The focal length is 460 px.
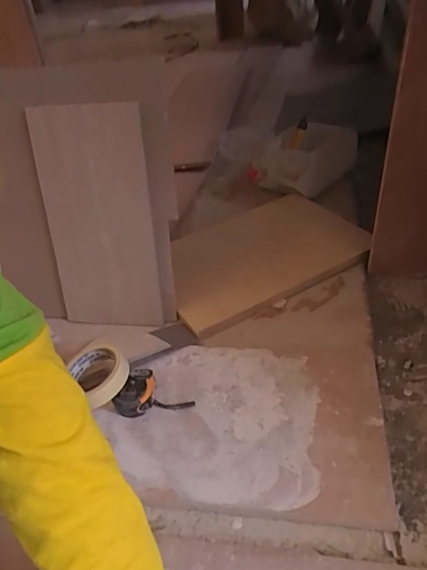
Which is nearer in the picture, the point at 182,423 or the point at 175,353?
the point at 182,423

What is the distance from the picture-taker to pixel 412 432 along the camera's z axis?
1.914 ft

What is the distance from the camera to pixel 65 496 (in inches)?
11.97

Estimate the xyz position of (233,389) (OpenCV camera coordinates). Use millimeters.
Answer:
(29, 150, 654)

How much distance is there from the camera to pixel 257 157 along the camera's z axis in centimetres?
117.0

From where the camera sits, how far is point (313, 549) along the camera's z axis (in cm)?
49.4

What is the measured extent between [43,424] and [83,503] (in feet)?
0.201

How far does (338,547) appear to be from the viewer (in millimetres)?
493

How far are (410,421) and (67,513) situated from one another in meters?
0.462

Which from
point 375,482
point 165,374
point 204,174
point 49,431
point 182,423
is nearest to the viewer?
point 49,431

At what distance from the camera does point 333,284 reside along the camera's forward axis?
2.814ft

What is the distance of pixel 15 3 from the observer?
2.113 ft

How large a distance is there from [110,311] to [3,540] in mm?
367

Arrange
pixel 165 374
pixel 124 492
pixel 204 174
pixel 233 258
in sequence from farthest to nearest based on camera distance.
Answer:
pixel 204 174 → pixel 233 258 → pixel 165 374 → pixel 124 492

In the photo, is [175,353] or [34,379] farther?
[175,353]

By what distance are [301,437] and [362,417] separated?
8.5cm

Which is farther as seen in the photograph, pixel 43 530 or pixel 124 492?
pixel 124 492

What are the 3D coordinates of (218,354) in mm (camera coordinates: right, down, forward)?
(8, 108, 707)

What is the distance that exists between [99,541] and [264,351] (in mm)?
429

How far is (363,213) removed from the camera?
121.9cm

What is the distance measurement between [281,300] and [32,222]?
448mm

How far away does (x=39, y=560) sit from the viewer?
306 millimetres

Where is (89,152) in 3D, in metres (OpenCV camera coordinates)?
(-0.183, -0.197, 0.676)
